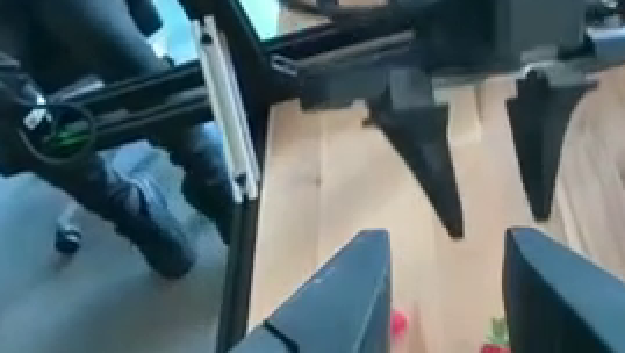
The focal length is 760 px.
[request] Depth reading at point (361, 63)?
[reply] 13.8 in
[request] Could you tell me how far apart point (361, 63) and point (328, 238) really are?
[reply] 9.0 in
[request] i need the depth for point (68, 107)
[reply] 29.9 in
[request] What distance separates point (12, 321) from the camera?
[reply] 72.4 in
